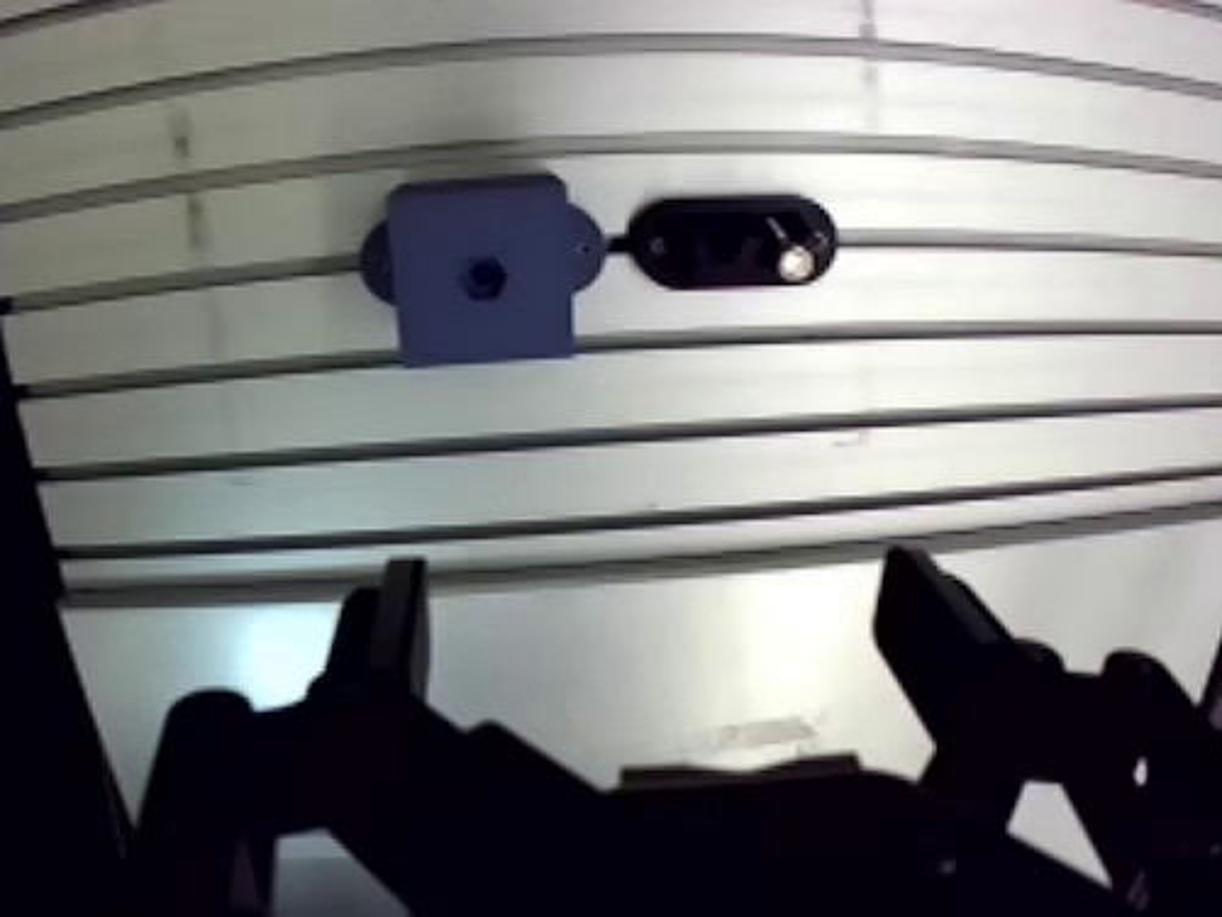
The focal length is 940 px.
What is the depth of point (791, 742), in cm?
55.4
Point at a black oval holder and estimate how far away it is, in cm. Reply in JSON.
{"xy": [696, 242], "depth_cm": 43.8}
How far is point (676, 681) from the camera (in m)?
0.54
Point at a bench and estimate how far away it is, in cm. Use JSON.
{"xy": [684, 464], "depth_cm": 49.4}
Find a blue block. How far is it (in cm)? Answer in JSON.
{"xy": [479, 267], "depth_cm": 39.1}
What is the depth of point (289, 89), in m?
0.42
